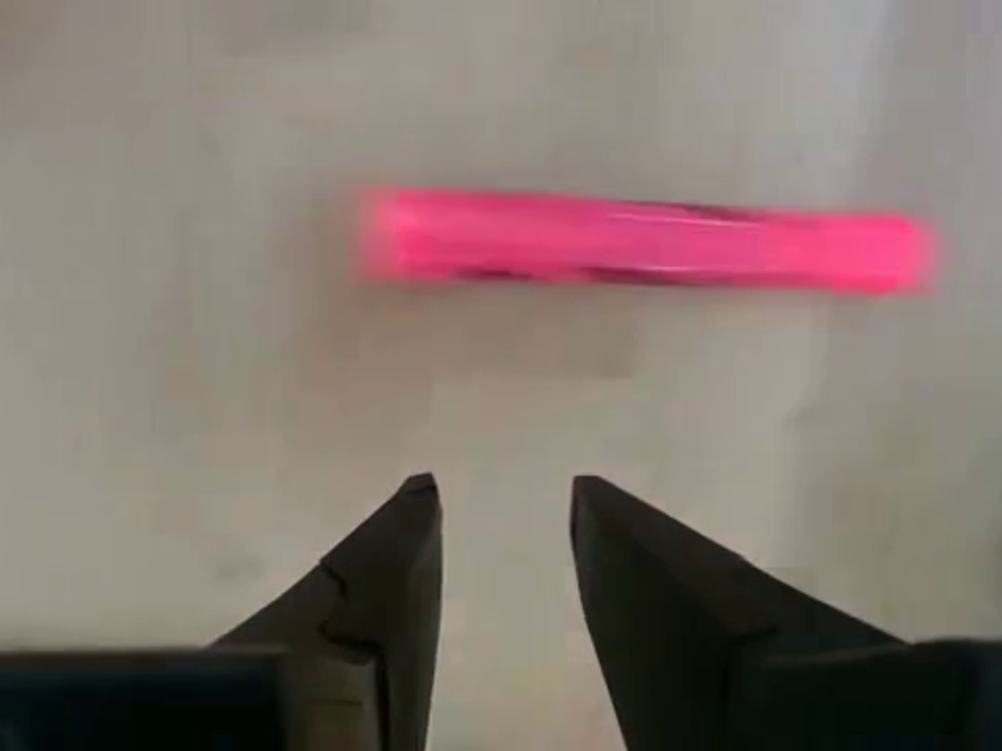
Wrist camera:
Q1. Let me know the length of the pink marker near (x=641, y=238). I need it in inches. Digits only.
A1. 5

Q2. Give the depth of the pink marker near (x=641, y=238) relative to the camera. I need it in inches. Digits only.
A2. 6

